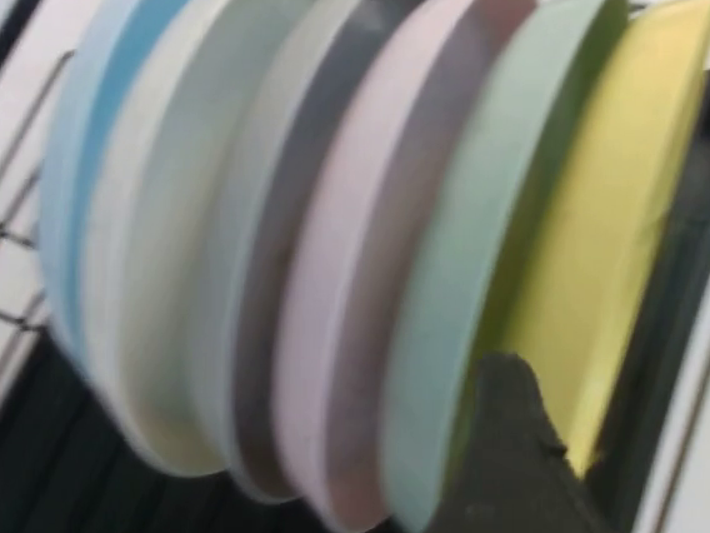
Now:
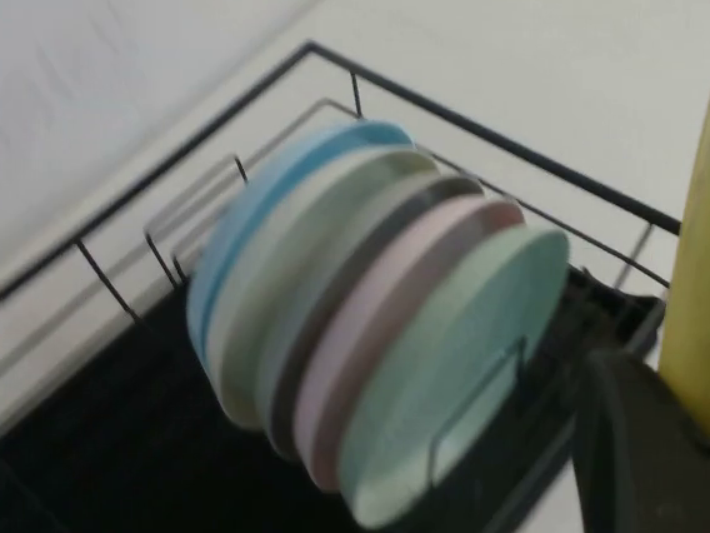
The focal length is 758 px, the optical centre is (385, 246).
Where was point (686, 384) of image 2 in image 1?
on the gripper
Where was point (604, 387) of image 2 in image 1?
on the gripper
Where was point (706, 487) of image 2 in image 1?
on the gripper
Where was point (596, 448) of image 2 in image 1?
on the gripper
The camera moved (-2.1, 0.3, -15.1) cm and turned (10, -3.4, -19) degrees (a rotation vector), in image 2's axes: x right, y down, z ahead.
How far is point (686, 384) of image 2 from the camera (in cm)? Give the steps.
Match in image 1: it moves with the camera, so can't triangulate
Depth ≈ 9.6 cm
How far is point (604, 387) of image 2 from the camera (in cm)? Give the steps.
Match in image 1: it moves with the camera, so can't triangulate
Depth ≈ 10.2 cm
